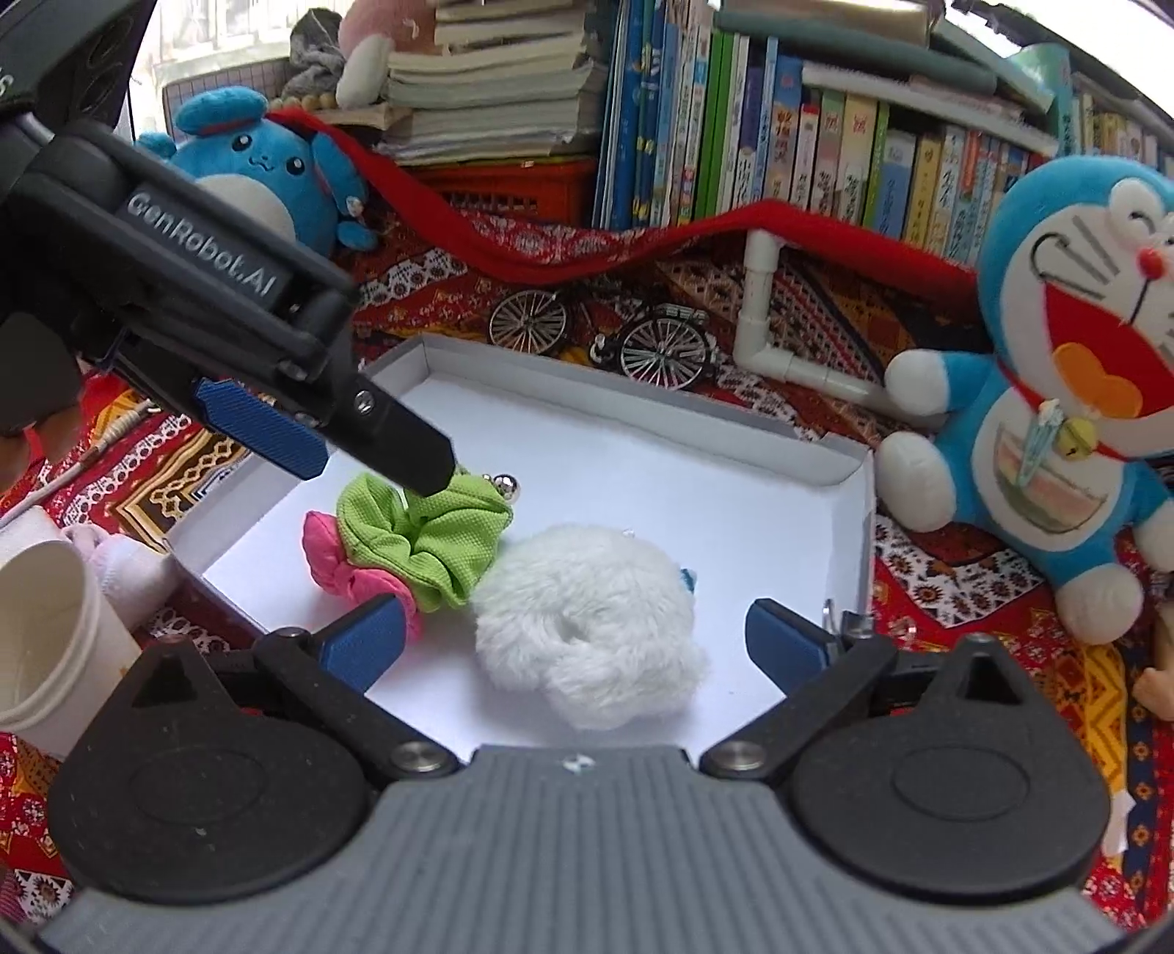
1. Which has less clearance from the photo's top edge, the white fluffy scrunchie at (585,614) or the Doraemon plush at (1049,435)?
the Doraemon plush
2. A person faces the camera. To push the Doraemon plush toward the green scrunchie at (438,541), which way should they slide it, their left or right?
right
3. Which way would a fan aimed from the white fluffy scrunchie at (585,614) at the Doraemon plush push the air, right or left as seen by the camera?
right
4. Scanning the photo from top to bottom, which of the Doraemon plush or the white fluffy scrunchie at (585,614) would you reach last?
the white fluffy scrunchie
